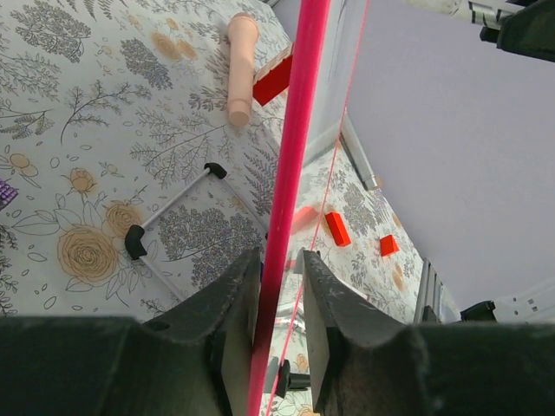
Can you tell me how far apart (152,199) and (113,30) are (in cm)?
19.0

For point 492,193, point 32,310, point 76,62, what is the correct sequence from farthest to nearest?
1. point 492,193
2. point 76,62
3. point 32,310

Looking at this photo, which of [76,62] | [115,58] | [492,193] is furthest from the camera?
[492,193]

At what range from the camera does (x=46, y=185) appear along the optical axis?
24.1 cm

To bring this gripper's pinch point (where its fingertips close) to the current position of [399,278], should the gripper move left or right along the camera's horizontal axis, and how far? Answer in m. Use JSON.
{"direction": "right", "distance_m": 0.227}

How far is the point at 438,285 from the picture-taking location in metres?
0.875

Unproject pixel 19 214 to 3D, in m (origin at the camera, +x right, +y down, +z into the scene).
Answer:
(-0.151, 0.004, 0.220)

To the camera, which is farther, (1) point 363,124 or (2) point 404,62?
(1) point 363,124

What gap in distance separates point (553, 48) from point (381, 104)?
0.730m

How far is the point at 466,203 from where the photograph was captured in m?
0.838

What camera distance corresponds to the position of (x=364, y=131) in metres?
0.881

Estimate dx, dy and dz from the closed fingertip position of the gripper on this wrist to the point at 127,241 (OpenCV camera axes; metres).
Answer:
(-0.107, 0.004, 0.117)

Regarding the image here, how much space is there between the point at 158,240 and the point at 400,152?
2.307ft

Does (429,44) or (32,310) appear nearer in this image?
(32,310)

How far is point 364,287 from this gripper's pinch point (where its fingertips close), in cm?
43.5

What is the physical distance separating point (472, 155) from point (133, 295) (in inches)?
30.85

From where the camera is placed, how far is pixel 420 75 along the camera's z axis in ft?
2.641

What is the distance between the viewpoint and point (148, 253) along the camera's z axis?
0.278 metres

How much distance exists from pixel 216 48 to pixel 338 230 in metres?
0.316

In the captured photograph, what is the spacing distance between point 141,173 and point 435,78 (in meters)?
0.709

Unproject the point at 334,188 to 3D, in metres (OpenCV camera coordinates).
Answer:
(0.099, -0.034, 0.646)

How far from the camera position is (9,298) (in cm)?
19.6

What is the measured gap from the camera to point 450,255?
88.5cm

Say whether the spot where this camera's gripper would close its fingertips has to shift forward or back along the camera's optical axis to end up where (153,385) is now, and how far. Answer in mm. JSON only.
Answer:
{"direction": "back", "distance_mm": 107}

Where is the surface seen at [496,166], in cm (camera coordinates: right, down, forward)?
(47.5, -8.9, 79.4)

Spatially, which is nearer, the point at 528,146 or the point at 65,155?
the point at 65,155

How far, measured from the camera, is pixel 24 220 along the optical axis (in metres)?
0.220
